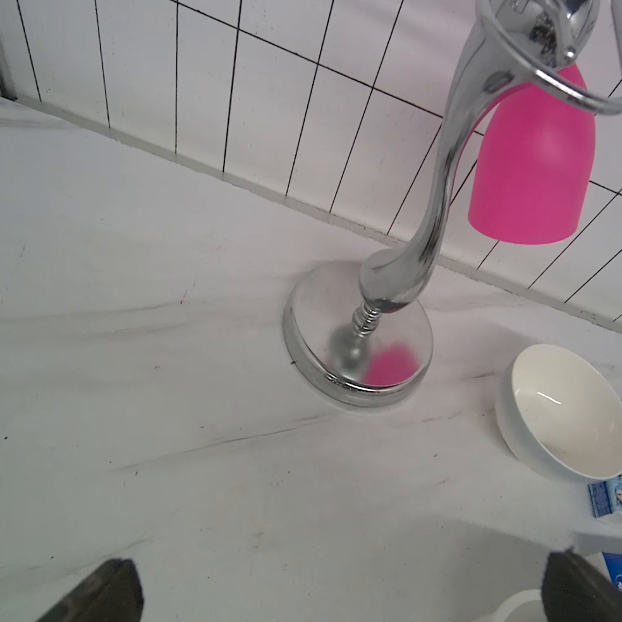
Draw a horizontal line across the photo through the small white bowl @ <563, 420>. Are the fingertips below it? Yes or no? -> Yes.
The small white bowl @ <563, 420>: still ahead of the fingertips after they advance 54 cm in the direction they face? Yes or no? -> No
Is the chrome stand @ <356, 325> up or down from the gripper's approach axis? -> To aim directly at the chrome stand @ <356, 325>, the end effector must shift, in its own frame, down.
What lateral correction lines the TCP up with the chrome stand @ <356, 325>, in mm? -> From here, 29 mm to the right.
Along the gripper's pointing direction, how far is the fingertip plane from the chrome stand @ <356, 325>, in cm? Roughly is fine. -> About 29 cm along the axis.
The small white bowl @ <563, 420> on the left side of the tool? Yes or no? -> No
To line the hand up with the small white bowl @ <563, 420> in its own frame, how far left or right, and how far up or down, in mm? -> Move the gripper 229 mm to the right and 169 mm down.
